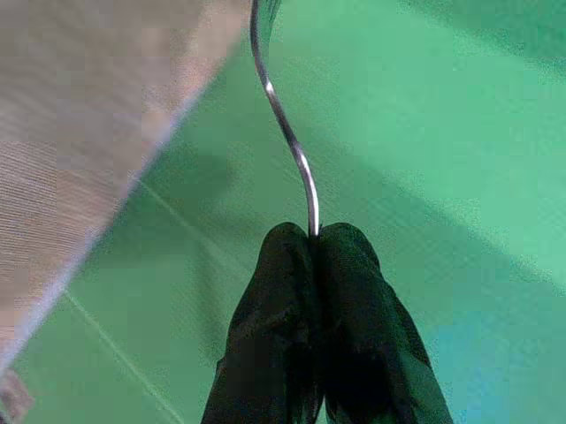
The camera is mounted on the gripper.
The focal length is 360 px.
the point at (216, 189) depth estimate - 8.7in
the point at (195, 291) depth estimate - 8.7in
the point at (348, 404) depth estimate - 2.4in
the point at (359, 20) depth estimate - 8.2in
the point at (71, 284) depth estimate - 9.7in
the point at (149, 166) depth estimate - 8.9in
